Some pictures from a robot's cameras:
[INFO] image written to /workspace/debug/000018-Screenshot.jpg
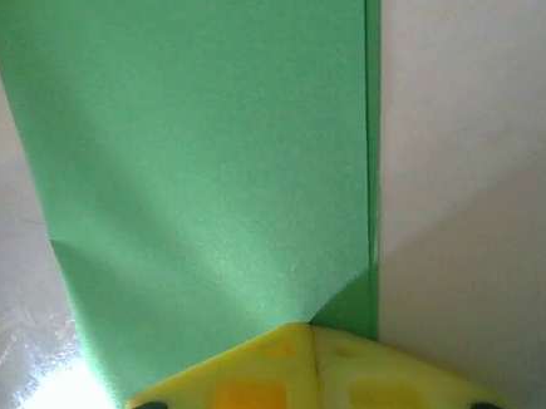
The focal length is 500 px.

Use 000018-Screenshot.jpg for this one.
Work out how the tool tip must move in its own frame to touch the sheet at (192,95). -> The move is 0.021 m to the left, 0.048 m up and 0.006 m forward.
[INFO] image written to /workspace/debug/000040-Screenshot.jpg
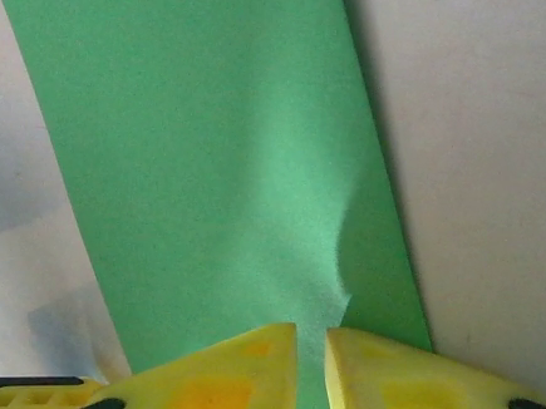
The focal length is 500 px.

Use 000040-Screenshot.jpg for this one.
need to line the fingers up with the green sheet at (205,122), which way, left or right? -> That's left.
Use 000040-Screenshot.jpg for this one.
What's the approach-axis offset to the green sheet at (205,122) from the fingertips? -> Roughly 0.015 m.
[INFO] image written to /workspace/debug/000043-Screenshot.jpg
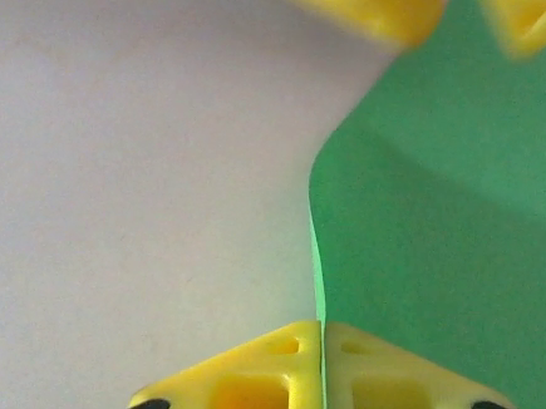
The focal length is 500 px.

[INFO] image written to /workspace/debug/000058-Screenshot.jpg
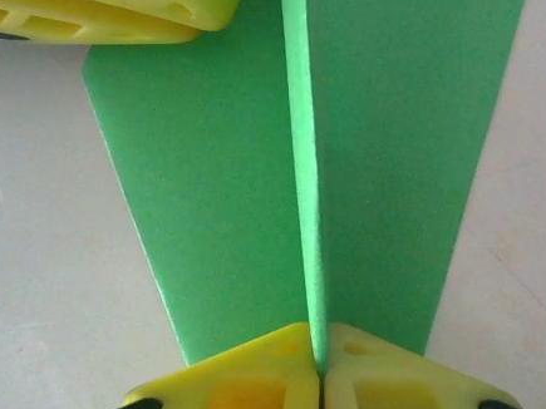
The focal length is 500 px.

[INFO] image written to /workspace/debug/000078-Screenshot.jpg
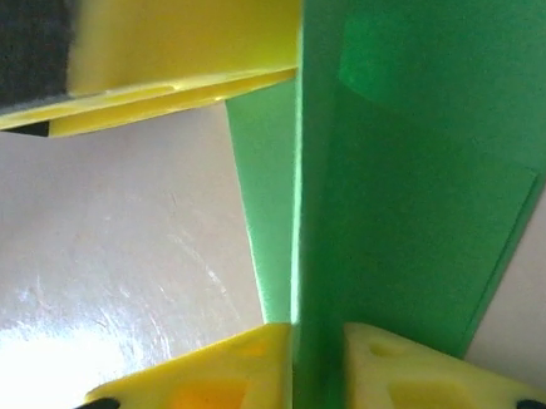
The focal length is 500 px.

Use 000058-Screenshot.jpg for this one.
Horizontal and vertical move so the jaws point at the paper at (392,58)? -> 0.016 m to the right and 0.044 m up in the end effector's frame.
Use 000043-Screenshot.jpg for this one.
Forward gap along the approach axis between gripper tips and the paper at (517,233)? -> Approximately 0.040 m.
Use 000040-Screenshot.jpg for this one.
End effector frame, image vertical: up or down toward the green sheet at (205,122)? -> Move the hand up.
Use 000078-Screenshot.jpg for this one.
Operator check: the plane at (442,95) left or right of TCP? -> For the plane at (442,95), it's right.
